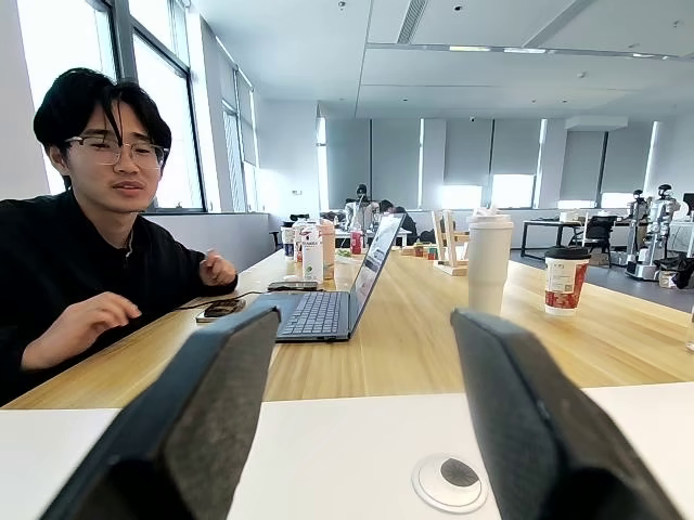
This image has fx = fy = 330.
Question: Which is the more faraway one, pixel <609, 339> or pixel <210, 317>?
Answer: pixel <210, 317>

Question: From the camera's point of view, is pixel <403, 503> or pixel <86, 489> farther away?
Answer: pixel <403, 503>

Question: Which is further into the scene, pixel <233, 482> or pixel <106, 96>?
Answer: pixel <106, 96>

